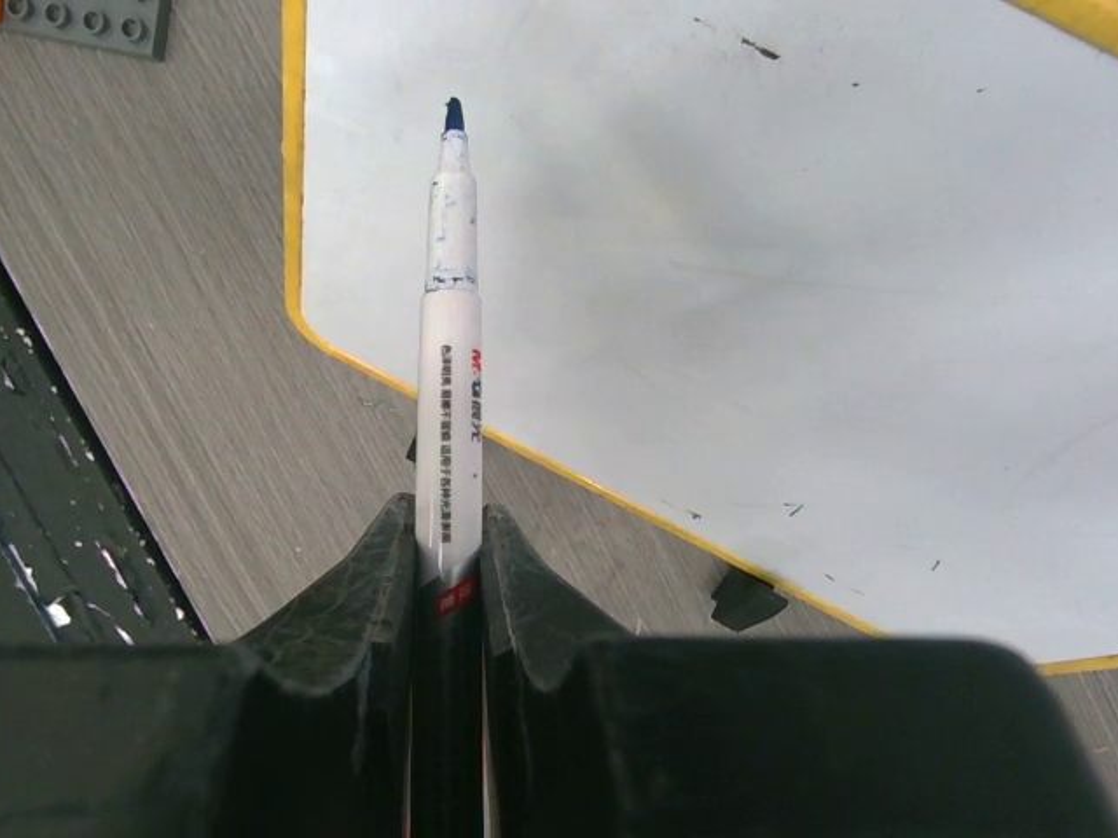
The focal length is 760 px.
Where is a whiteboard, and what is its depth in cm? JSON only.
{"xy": [814, 271], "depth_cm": 16.3}
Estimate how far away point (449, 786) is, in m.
0.101
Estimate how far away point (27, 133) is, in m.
0.317
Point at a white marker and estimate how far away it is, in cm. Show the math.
Location: (449, 365)
Edge pixels: (448, 102), (448, 585)
Span in pixels = 585 - 102 = 483 px
True span ≈ 8.1 cm
Distance from the camera = focal length × true span / span in pixels = 760 × 8.1 / 483 = 12.7 cm
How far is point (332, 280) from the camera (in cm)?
24.8
